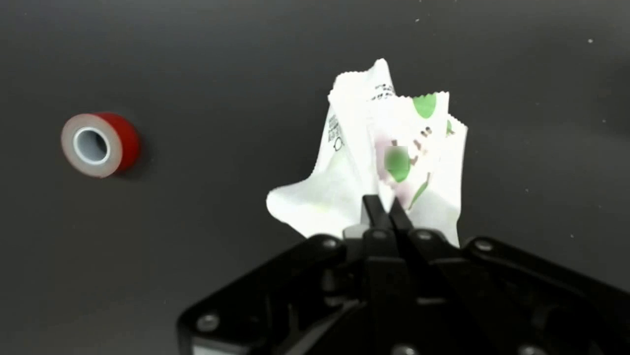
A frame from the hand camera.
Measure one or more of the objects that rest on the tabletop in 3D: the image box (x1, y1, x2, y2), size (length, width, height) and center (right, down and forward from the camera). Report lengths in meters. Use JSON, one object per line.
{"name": "red tape roll", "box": [61, 112, 140, 178], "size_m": [0.054, 0.050, 0.026], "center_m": [-0.176, -0.029, 0.303]}

